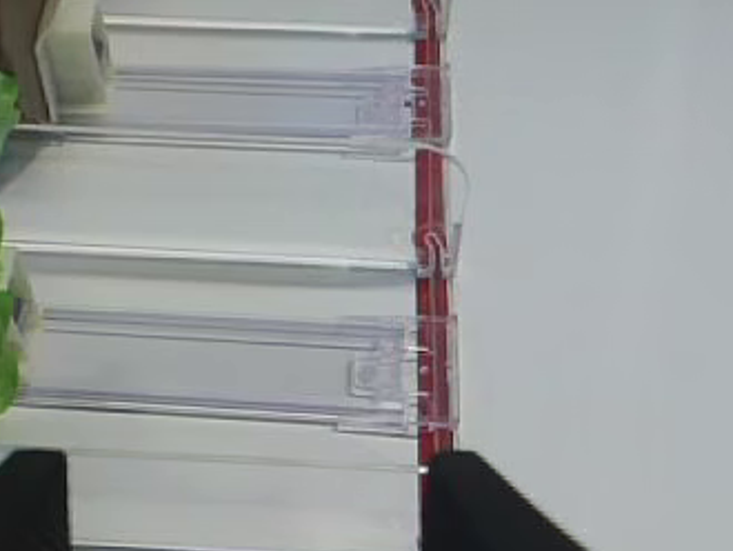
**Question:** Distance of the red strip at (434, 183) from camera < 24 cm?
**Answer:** No.

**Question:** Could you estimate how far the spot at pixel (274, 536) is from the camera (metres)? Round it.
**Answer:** The camera is 0.29 m from the spot at pixel (274, 536).

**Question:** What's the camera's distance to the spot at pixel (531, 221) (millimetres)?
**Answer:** Maybe 375 mm.

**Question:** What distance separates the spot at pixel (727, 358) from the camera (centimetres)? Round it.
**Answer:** Its depth is about 35 cm.

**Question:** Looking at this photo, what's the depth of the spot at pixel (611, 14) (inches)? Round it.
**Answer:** 18 in from the camera.

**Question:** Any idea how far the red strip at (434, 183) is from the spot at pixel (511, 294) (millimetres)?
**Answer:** Just about 50 mm.

